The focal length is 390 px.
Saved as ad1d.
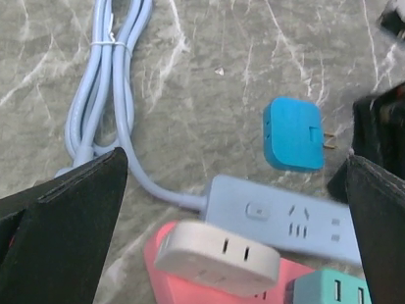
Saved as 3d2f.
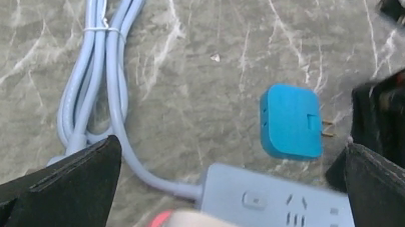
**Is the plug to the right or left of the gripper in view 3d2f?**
right

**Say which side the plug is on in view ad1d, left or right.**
right

